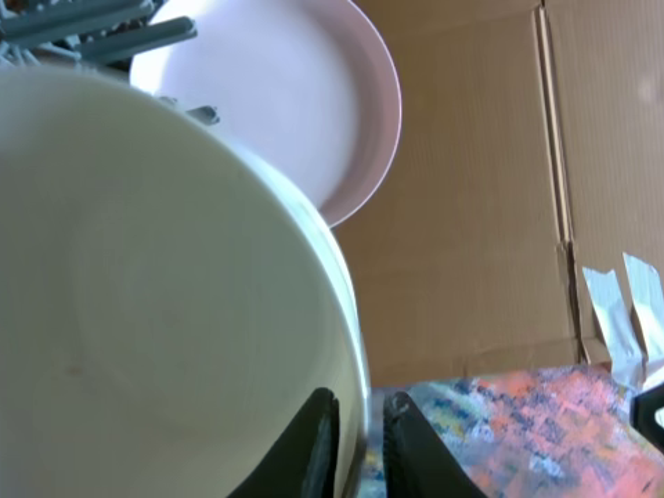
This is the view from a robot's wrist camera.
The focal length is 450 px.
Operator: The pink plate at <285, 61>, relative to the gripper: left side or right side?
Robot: left
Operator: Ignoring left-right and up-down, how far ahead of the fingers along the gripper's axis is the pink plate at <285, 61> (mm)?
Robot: 282
